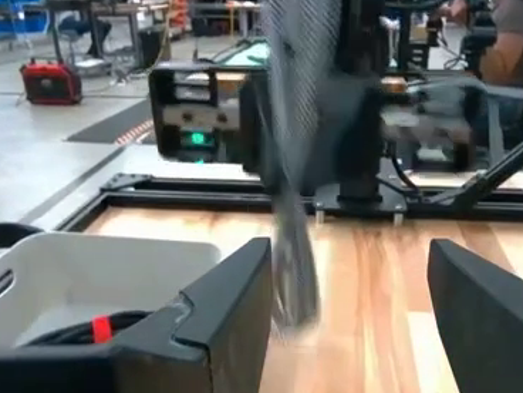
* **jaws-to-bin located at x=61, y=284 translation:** left 259 mm, down 187 mm and forward 282 mm
